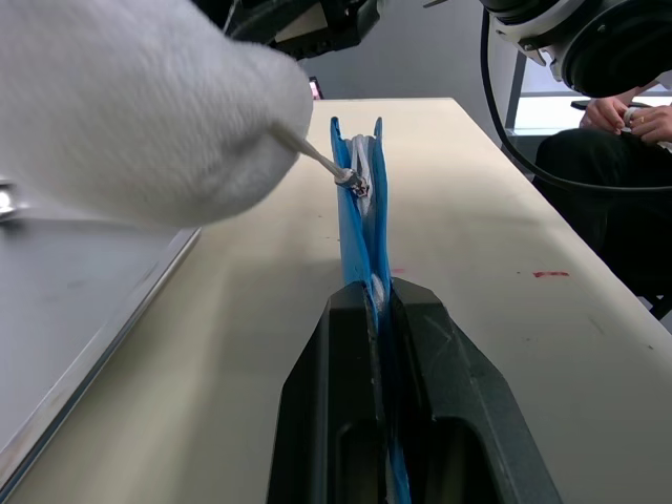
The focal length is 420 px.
**Question:** Quick sanity check: the point at x=603, y=134 more than 170 centimeters out from the camera?
**Answer:** No.

**Question:** Estimate the distance from the camera to the point at x=101, y=477.
**Answer:** 14.1 centimeters.

**Question:** Looking at this photo, is the point at x=50, y=24 farther from the camera than the point at x=571, y=239?
**Answer:** No.

